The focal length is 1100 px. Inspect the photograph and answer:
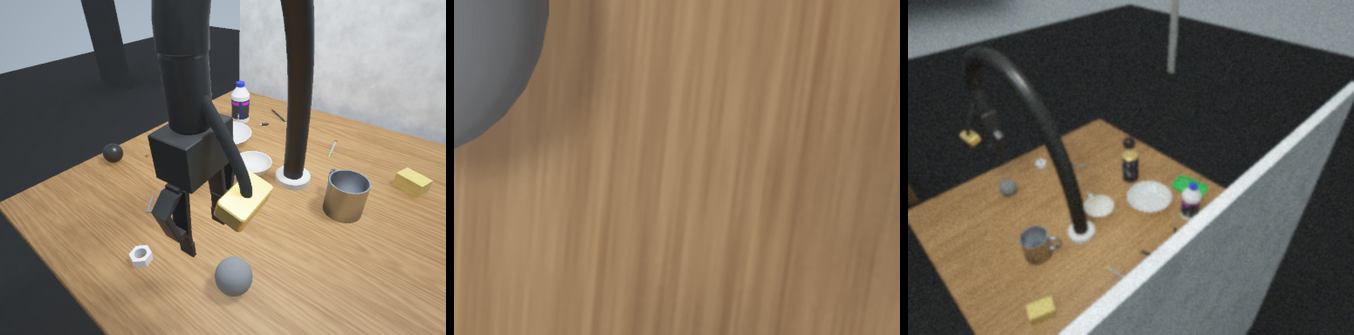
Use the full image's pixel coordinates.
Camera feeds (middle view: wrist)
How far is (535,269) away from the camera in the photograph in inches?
11.02

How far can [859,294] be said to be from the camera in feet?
0.94

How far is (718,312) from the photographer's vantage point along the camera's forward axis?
286 mm

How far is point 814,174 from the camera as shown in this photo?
27.5 centimetres

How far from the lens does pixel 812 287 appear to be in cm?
28.5
